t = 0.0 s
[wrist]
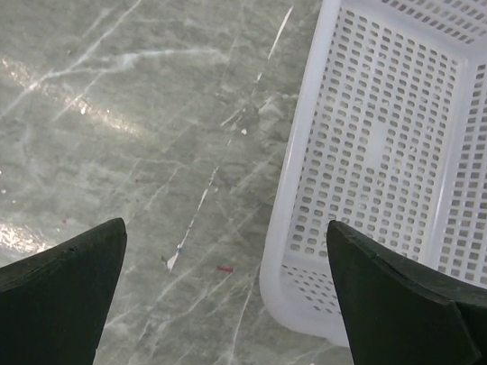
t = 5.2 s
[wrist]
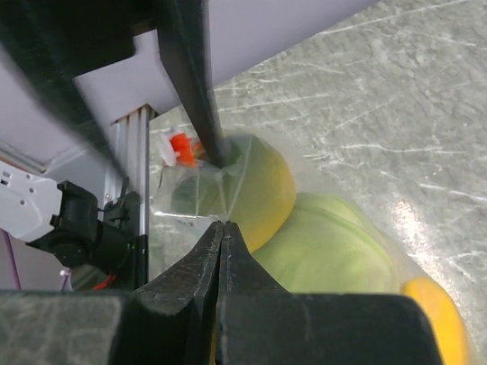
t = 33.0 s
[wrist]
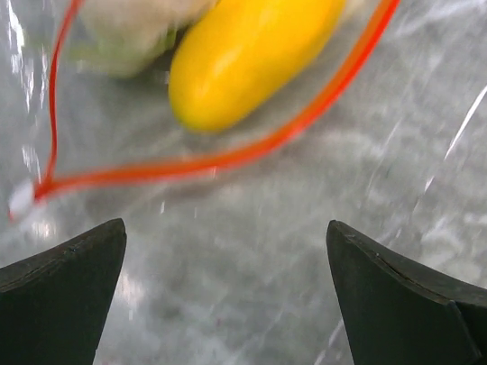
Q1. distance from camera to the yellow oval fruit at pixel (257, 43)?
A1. 16.8cm

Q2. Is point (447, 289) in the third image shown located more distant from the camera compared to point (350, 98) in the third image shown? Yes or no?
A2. No

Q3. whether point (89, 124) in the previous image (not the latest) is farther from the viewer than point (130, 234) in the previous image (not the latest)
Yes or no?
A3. No

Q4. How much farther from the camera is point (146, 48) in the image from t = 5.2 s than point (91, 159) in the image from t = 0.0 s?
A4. 28.9cm

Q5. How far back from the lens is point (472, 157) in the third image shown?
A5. 22.5cm

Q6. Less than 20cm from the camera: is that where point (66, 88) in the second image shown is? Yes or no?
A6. Yes

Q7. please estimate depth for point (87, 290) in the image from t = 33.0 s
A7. 11.3cm

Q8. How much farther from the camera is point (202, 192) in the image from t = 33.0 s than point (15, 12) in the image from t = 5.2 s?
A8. 9.7cm

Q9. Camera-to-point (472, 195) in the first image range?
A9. 37.9cm

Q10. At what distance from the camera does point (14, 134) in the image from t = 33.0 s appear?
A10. 21.1cm

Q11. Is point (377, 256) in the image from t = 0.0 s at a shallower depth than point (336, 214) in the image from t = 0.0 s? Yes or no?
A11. Yes

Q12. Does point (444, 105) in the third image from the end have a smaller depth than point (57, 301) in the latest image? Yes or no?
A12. No

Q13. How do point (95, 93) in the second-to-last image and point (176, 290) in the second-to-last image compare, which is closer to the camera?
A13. Point (176, 290) in the second-to-last image

